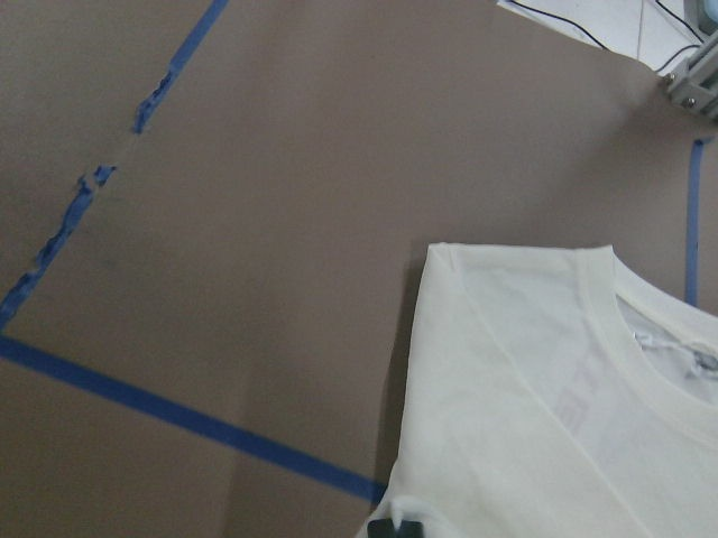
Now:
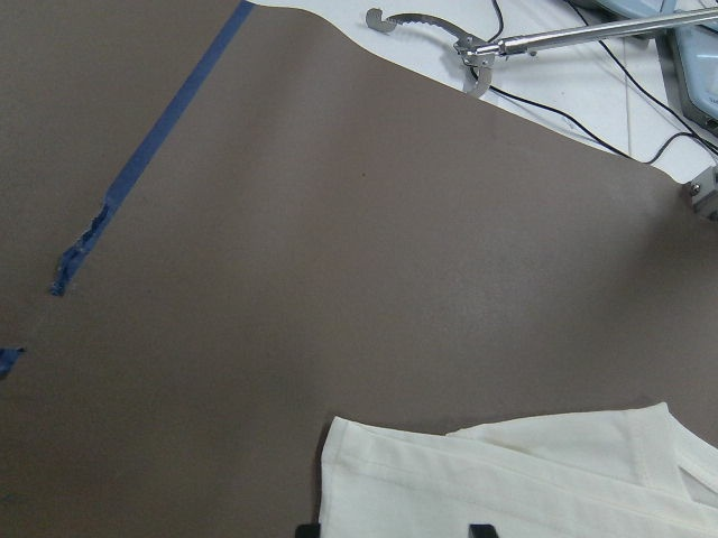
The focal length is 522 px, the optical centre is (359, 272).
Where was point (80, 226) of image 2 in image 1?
[150, 86]
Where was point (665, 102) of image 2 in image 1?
[681, 15]
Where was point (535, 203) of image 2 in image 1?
[522, 87]
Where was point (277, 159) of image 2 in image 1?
[302, 42]
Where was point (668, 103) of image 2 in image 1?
[684, 17]
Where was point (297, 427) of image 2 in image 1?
[311, 236]
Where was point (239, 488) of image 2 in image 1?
[268, 269]
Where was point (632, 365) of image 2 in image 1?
[588, 218]
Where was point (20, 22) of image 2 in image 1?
out of view
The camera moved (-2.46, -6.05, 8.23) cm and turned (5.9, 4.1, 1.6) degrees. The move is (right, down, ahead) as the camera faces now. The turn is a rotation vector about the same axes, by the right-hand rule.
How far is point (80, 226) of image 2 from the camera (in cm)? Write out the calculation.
In image 1: (150, 86)
Lens distortion: small
Without the rotation = (150, 86) rotated by (-5.9, -4.1, -1.6) degrees = (108, 146)
Disparity in y = 146 - 226 = -80 px
Pixels from centre = 146 - 272 = -126 px
Depth = (focal length × move down - pixels from centre × move ahead) / disparity = (522 × (-6.05) - (-126) × 8.23) / (-80) = (-3158.1 - (-1036.98)) / (-80) = -2121.12 / (-80) = 26.5 cm
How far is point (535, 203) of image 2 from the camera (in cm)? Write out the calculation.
In image 1: (522, 87)
Lens distortion: small
Without the rotation = (522, 87) rotated by (-5.9, -4.1, -1.6) degrees = (473, 145)
Disparity in x = 473 - 535 = -62 px
Pixels from centre = 473 - 359 = 114 px
Depth = (focal length × move right - pixels from centre × move ahead) / disparity = (522 × (-2.46) - 114 × 8.23) / (-62) = (-1284.12 - 938.22) / (-62) = -2222.34 / (-62) = 35.8 cm
